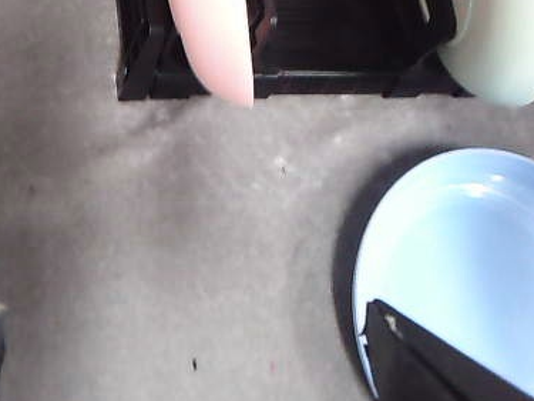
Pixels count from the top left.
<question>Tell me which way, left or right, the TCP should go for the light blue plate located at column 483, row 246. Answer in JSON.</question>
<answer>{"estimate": "right"}</answer>
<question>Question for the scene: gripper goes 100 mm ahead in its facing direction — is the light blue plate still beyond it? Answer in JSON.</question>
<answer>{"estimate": true}</answer>
